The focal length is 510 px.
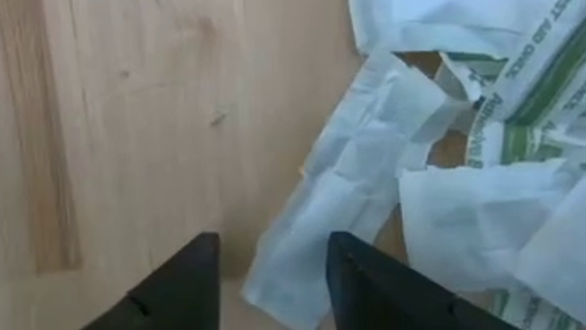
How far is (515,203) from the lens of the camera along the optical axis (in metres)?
0.107

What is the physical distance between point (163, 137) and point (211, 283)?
35mm

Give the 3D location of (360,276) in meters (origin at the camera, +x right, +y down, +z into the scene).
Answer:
(0.011, 0.018, 0.087)

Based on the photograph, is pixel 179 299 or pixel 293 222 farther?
pixel 293 222

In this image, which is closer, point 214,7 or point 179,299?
point 179,299

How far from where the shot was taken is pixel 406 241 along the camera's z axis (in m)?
0.110

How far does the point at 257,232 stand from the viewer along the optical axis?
109mm

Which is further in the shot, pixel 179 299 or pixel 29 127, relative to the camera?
pixel 29 127

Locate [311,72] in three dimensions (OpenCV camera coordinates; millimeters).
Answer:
(3, -20, 109)

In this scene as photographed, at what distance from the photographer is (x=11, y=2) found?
10.3cm

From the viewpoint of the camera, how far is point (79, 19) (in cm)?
10.5

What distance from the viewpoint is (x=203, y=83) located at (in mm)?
107

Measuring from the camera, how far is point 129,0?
106 mm

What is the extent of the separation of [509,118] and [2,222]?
0.351 feet

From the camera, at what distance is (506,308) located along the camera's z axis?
0.111 m

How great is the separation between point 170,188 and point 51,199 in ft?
0.085

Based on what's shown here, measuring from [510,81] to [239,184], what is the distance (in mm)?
57

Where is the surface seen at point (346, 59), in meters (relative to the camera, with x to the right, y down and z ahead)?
(0.011, -0.022, 0.110)

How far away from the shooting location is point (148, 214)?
10.7 cm

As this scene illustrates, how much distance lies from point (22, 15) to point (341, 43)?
0.225ft
